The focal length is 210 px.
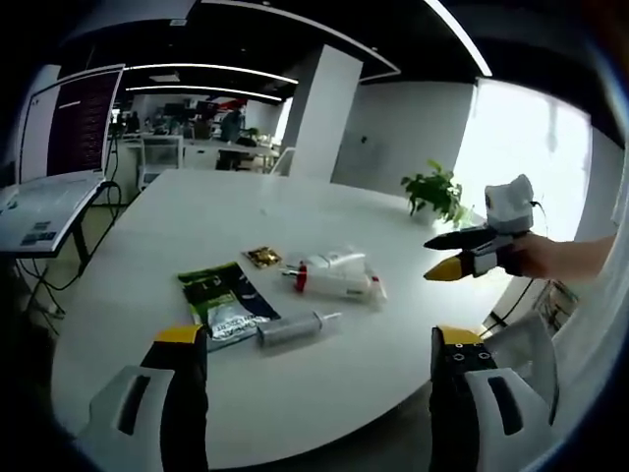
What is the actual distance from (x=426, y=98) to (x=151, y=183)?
3354mm

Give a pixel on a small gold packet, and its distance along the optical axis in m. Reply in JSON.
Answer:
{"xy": [260, 258], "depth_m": 0.411}

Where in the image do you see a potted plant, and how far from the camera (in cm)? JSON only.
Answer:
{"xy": [431, 193], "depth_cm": 98.3}

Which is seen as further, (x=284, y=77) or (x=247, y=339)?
(x=284, y=77)

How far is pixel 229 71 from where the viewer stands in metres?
3.753

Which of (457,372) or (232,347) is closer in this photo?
(457,372)

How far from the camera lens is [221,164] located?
3.257 meters

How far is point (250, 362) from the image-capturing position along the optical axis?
0.209m

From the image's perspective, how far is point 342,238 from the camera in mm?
605

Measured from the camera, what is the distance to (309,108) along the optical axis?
2.525 m

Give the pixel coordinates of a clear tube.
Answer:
(289, 329)

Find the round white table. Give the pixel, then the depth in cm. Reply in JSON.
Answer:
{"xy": [146, 246], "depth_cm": 32.5}

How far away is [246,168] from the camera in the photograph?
345.4 cm

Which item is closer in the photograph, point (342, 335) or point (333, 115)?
point (342, 335)

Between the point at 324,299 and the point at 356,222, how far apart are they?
46.4 cm

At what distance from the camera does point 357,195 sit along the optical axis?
1255 mm

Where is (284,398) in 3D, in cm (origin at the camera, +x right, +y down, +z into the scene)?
(-3.8, 18.0, 17.7)

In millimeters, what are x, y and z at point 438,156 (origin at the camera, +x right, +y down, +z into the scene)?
(1599, -1057, 2309)

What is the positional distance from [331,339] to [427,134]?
3050 millimetres

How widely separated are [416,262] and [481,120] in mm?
2601

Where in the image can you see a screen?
(59, 147)

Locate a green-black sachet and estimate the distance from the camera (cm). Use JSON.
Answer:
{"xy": [221, 299], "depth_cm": 28.0}

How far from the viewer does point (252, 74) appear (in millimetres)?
4148
